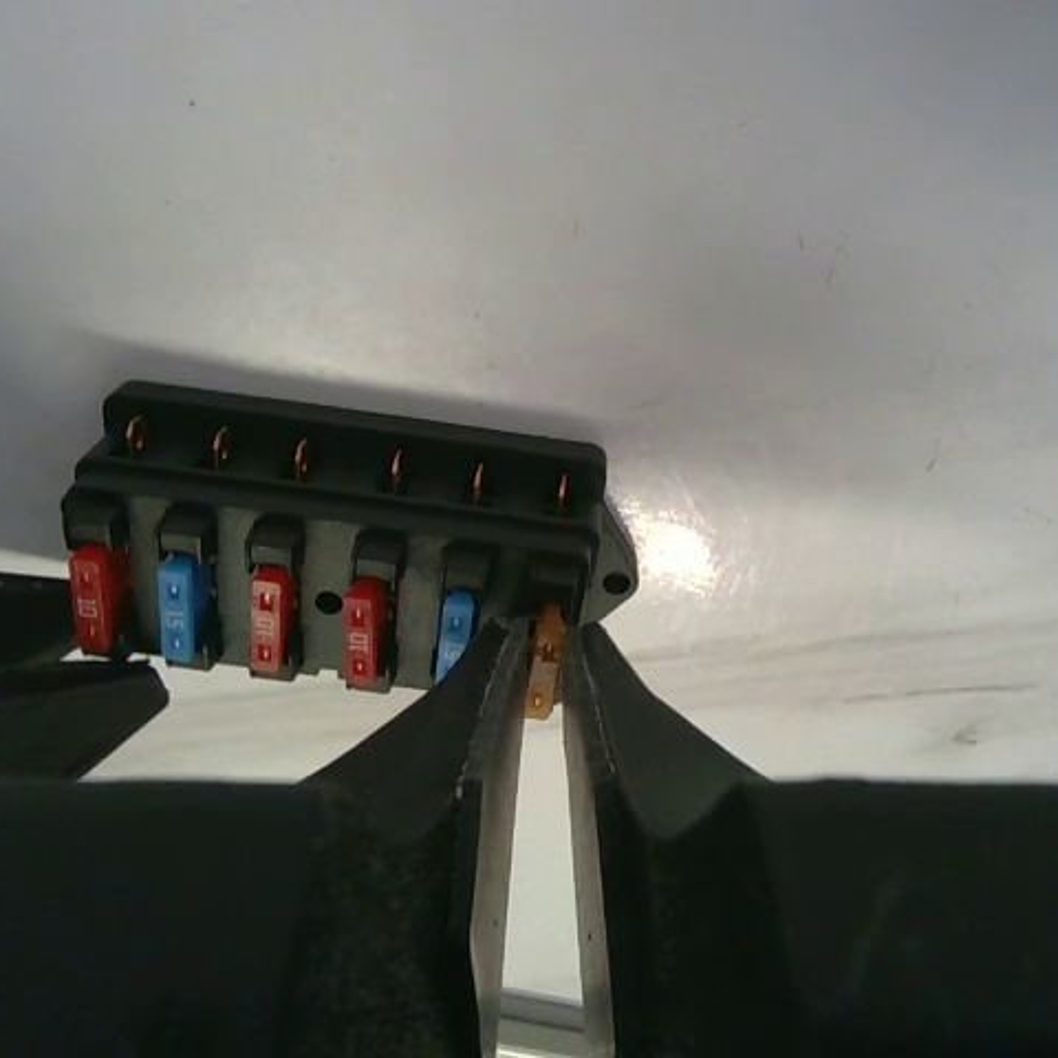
**If you measured the fuse box with a tape, what would you get along its longest side? A rough figure will do.**
0.10 meters

